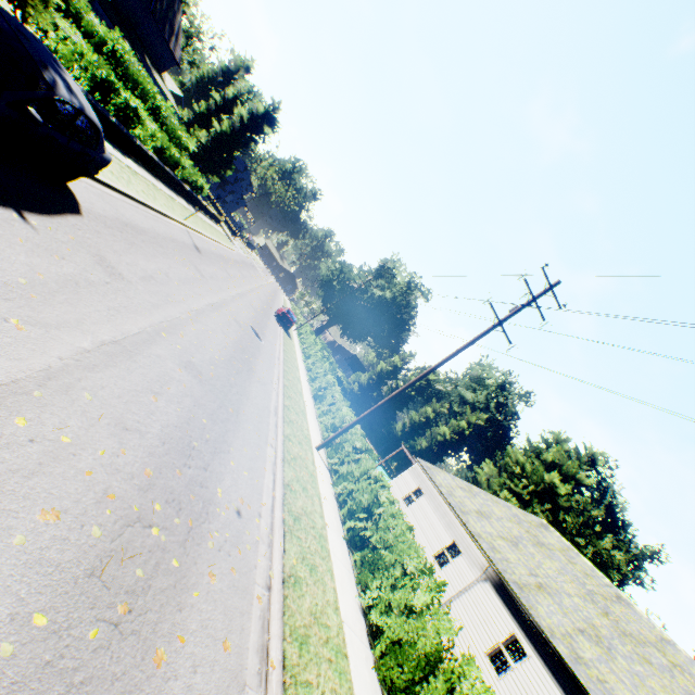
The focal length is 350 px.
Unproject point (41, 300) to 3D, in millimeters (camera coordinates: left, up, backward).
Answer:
(4093, 632, -4652)

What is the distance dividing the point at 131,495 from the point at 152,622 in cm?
131

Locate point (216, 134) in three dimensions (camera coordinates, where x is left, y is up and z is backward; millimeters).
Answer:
(17875, 29149, -47469)

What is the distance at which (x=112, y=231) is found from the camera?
28.0 ft

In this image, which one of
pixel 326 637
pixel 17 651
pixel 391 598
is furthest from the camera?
pixel 391 598

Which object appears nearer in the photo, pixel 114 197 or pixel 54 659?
pixel 54 659

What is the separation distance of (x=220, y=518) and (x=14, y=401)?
3.12 m

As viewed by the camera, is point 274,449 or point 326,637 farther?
point 274,449

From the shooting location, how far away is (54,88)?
552cm

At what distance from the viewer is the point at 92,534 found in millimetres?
3275

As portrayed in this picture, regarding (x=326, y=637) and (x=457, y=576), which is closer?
(x=326, y=637)

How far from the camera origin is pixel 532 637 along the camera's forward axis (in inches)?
527

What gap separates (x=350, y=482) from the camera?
12031mm

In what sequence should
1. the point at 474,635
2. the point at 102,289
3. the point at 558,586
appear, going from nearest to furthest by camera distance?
the point at 102,289, the point at 474,635, the point at 558,586

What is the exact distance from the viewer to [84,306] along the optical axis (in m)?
5.45

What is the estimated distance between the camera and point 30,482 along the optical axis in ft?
10.0

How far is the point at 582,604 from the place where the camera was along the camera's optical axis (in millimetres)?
15352

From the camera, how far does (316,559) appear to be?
7258 mm

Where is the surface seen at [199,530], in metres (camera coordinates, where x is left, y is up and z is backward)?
(2.00, -2.47, -4.68)

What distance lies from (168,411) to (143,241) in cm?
694

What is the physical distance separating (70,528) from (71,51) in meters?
16.0

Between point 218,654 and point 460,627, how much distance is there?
5.73 meters

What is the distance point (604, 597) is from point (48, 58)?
2595 centimetres
